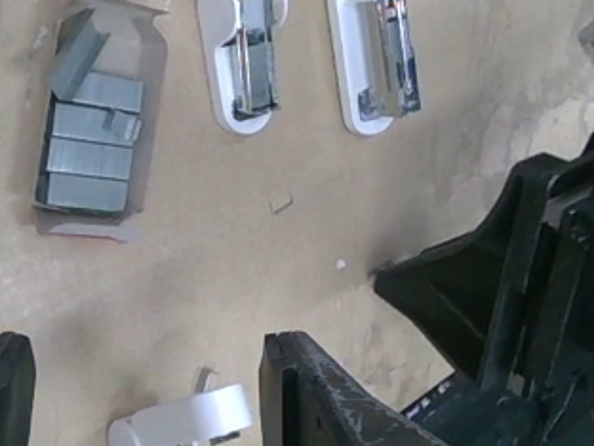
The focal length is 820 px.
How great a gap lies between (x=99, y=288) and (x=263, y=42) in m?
0.119

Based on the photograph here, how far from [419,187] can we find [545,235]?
128 mm

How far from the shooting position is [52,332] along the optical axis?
30.6 cm

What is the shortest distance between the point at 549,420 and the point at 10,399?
46.1 centimetres

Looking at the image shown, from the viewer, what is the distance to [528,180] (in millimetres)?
308

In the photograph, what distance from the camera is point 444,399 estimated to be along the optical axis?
0.469 m

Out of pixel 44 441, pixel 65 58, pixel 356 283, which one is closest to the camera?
pixel 65 58

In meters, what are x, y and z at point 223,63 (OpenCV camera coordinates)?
(-0.031, -0.065, 0.333)

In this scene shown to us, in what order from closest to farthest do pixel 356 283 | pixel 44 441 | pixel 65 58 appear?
pixel 65 58 < pixel 44 441 < pixel 356 283

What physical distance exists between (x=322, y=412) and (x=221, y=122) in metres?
0.252

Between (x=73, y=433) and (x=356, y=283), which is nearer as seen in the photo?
(x=73, y=433)

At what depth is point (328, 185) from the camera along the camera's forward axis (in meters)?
0.393

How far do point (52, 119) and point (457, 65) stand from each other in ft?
0.776

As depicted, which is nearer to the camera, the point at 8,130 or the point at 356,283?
the point at 8,130

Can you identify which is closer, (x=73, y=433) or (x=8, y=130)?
(x=8, y=130)

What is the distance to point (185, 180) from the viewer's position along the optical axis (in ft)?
1.109

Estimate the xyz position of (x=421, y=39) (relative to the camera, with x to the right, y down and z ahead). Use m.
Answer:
(0.061, -0.093, 0.421)

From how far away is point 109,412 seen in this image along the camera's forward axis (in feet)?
1.077

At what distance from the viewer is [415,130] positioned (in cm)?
42.8

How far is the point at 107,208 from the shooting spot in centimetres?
30.8

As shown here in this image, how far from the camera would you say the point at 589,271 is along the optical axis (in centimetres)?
31.1

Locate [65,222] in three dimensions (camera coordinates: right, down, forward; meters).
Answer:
(-0.087, 0.000, 0.299)

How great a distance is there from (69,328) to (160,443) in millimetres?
56
